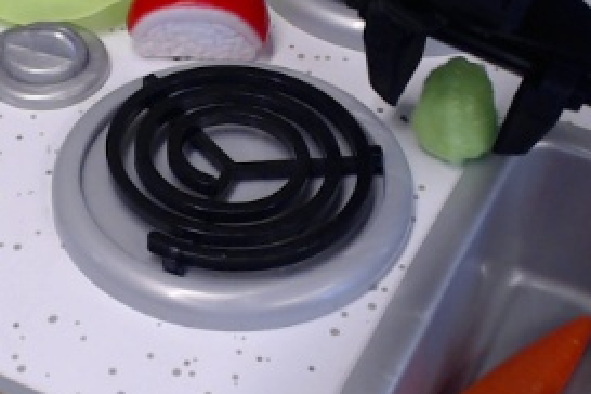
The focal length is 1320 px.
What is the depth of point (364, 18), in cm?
47.3
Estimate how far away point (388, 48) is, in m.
0.48
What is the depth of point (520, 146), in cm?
48.7
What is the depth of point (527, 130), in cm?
47.7
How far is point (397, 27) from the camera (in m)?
0.47
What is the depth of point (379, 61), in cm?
48.9
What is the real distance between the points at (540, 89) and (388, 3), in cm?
6.1
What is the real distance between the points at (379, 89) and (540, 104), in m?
0.07
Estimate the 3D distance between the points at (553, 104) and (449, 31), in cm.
4.5
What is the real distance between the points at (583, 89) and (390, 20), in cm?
7.1
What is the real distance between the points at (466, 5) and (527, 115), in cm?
5.1
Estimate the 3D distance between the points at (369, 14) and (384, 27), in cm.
0.7
